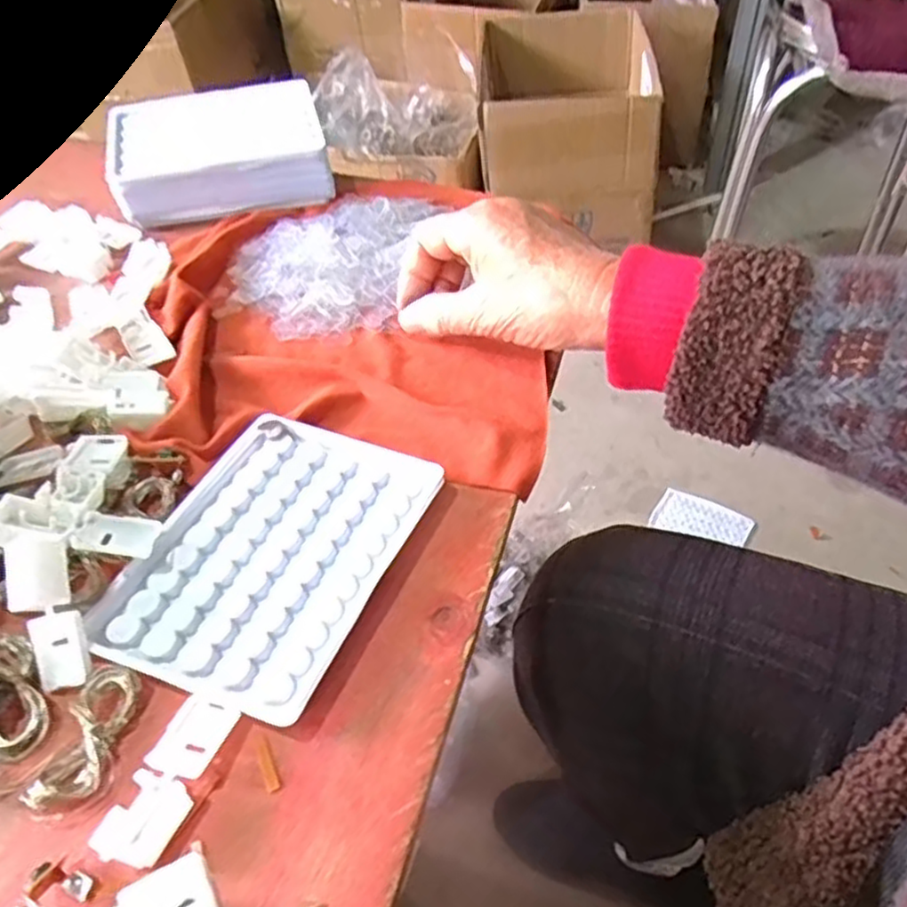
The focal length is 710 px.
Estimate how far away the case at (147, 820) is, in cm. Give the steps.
Edge pixels: (166, 776), (107, 862)
Physical span: about 3.4 cm
Span in pixels = sqrt((166 - 107)^2 + (862 - 776)^2) = 104 px
Distance from the camera = focal length * physical span / span in pixels = 710 * 3.4 / 104 = 23.2 cm
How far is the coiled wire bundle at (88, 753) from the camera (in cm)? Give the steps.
Edge pixels: (129, 670), (49, 815)
Physical span: about 5.7 cm
Span in pixels = sqrt((129 - 49)^2 + (815 - 670)^2) = 166 px
Distance from the camera = focal length * physical span / span in pixels = 710 * 5.7 / 166 = 24.4 cm
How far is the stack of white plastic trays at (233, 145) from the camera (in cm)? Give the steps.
Edge pixels: (104, 170), (324, 138)
Physical span: about 14.9 cm
Span in pixels = sqrt((324 - 104)^2 + (170 - 138)^2) = 222 px
Distance from the camera = focal length * physical span / span in pixels = 710 * 14.9 / 222 = 47.7 cm
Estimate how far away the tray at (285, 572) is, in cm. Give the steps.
Edge pixels: (335, 433), (178, 689)
Physical span: about 12.5 cm
Span in pixels = sqrt((335 - 178)^2 + (689 - 433)^2) = 300 px
Distance from the camera = focal length * physical span / span in pixels = 710 * 12.5 / 300 = 29.6 cm
